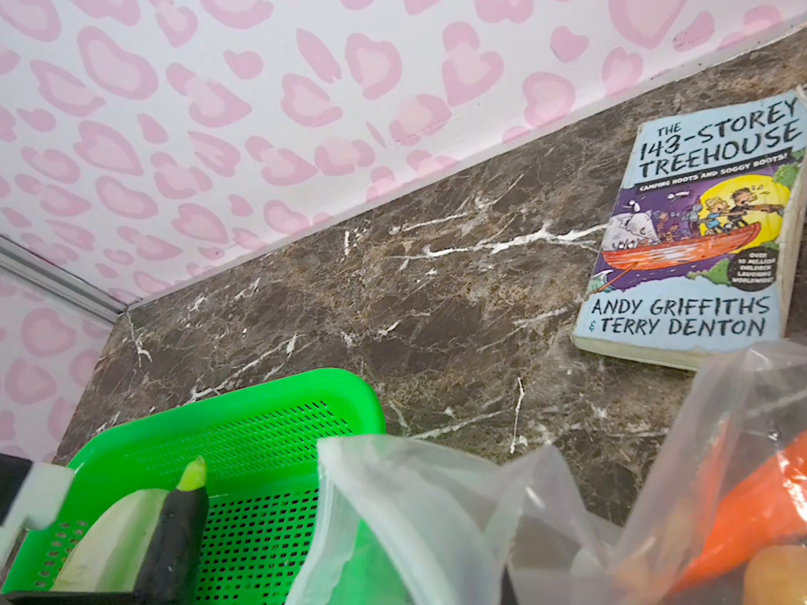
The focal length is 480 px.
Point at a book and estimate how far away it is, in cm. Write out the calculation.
Location: (689, 288)
Edge pixels: (615, 205), (799, 237)
Apparent span = sqrt((799 - 615)^2 + (237 - 205)^2) = 187 px
Actual span: about 12.8 cm
Depth = focal length * actual span / apparent span = 480 * 12.8 / 187 = 32.9 cm
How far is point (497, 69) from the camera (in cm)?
49.0
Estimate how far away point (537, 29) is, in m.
0.46
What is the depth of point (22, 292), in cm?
72.8
